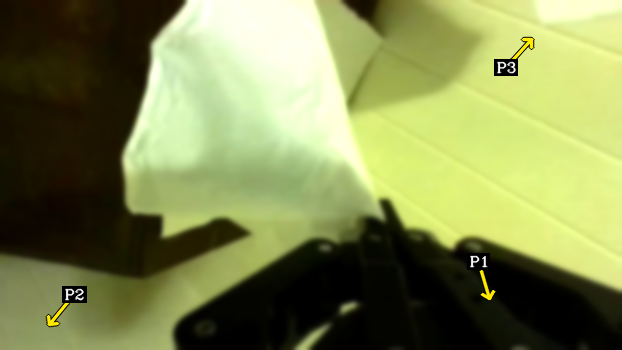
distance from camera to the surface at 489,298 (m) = 0.089
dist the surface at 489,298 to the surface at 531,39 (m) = 0.390
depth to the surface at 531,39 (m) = 0.380
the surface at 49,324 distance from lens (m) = 0.403
